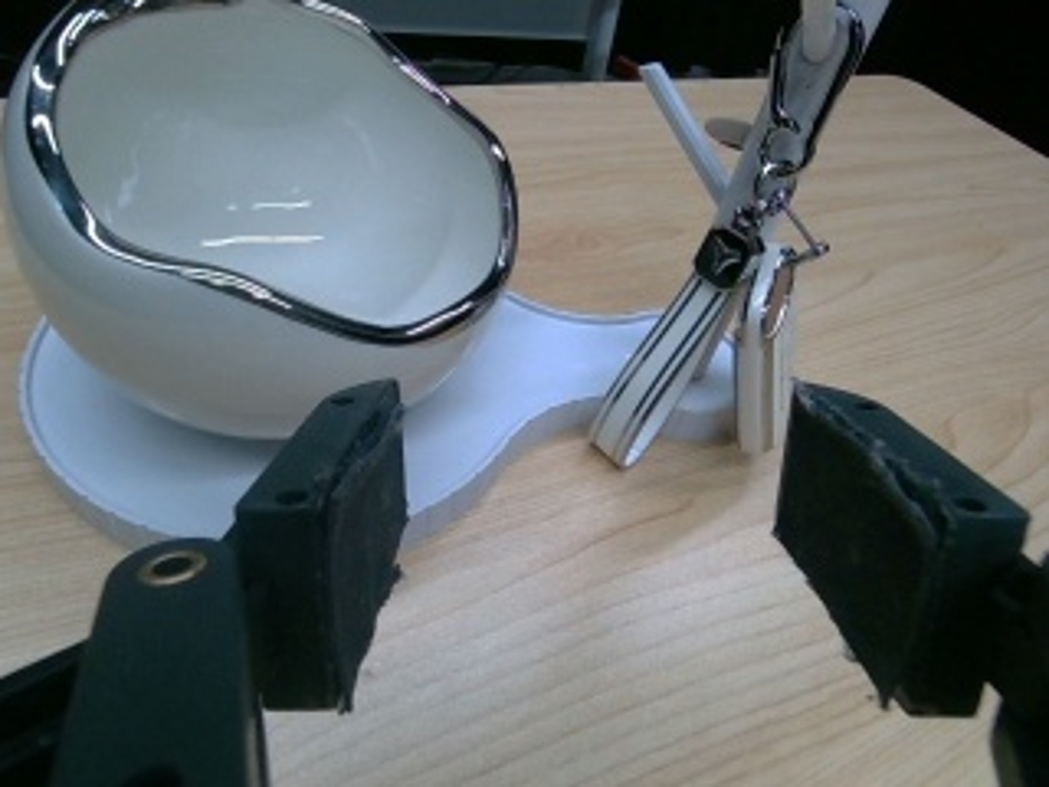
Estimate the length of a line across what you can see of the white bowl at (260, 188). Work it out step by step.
Real size ≈ 12.9 cm
Edges: (8, 218), (516, 218)
Size in pixels = 516 - 8 = 508 px
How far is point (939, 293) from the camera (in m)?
0.369
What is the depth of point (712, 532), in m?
0.240
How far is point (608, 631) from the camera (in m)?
0.209
